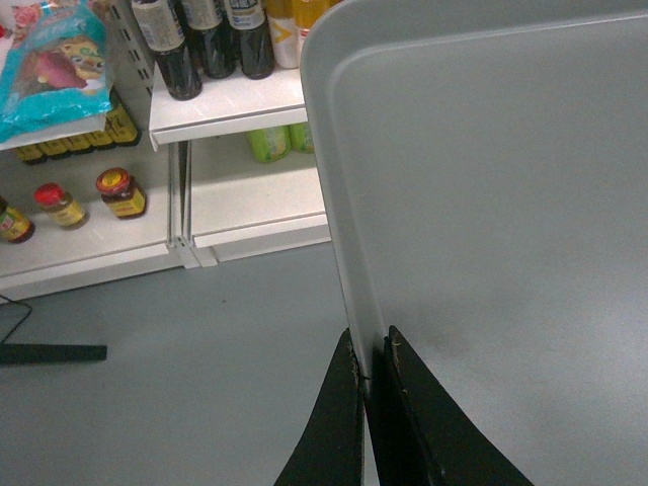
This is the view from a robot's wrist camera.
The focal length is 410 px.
Q1. Of point 150,79 and point 332,134, is the latter farther from the camera? Yes or no?
A1. no

Q2. Please verify whether the lens is less than 2 inches from point 604,340. Yes or no?
A2. no

Q3. how far is point 181,257 from point 150,79 in real life
Measure in inches.
A3. around 17.6 inches

Q4. I want to know how far point 460,195 is from the camera. Measure in inches.
A4. around 4.8 inches

Q5. Taking depth into account, what's the distance between point 332,134 and point 460,195, in inches?
A5. around 1.8 inches

Q6. Give the depth of point 49,244 relative to the camera. Measure in inches.
A6. around 37.5 inches

Q7. Compute the depth of point 228,217 in camera coordinates. Measure in inches.
A7. around 37.9 inches

